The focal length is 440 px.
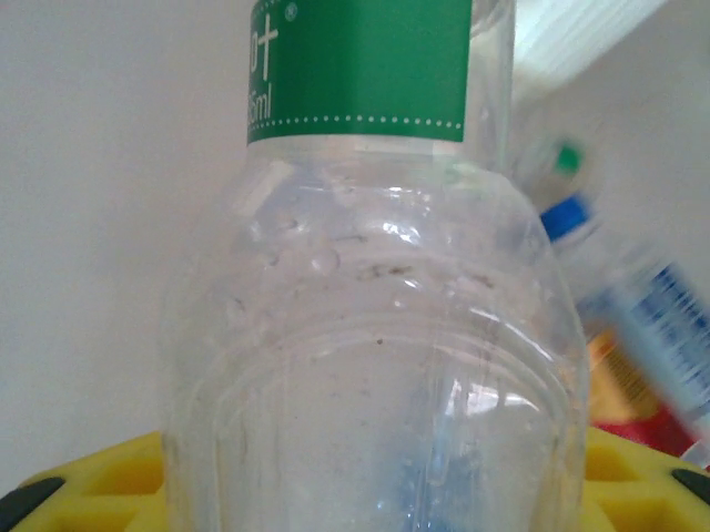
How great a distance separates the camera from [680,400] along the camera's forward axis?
225mm

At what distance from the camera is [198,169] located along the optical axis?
0.254 meters

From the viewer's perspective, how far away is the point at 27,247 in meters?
0.220

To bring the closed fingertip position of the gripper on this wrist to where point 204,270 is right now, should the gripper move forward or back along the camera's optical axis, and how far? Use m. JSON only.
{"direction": "forward", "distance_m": 0.145}

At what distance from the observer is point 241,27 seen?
0.955 ft

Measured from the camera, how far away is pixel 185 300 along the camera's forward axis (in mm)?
231

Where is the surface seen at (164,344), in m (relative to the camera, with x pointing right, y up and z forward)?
(-0.098, -0.040, 0.222)

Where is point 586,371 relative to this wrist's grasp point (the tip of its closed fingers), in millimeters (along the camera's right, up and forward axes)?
(115, -19, 126)

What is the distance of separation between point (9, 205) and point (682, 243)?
44.6 centimetres

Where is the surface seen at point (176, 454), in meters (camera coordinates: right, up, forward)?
(-0.029, -0.031, 0.071)

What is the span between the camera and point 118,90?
0.842 feet

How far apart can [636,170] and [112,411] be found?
0.395 m

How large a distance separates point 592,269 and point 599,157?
0.127 metres

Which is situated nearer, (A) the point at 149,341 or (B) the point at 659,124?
(A) the point at 149,341

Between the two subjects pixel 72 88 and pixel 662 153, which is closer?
pixel 72 88

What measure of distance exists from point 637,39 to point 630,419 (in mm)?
357

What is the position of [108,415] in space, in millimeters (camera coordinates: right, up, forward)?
(-119, -72, 207)

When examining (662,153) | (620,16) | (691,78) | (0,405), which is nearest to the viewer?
(0,405)

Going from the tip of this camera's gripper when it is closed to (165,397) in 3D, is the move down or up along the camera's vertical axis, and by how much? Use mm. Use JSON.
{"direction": "down", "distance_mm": 30}

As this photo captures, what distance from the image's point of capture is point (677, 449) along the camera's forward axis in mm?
213

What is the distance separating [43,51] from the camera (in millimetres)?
252

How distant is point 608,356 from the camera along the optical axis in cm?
22.2

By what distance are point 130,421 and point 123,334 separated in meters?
0.043

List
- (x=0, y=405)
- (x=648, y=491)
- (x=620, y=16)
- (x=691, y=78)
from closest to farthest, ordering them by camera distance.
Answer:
(x=648, y=491)
(x=0, y=405)
(x=620, y=16)
(x=691, y=78)

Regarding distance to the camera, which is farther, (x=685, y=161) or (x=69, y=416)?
(x=685, y=161)

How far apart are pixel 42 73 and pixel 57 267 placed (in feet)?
0.388

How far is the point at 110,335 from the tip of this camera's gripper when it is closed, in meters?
0.176
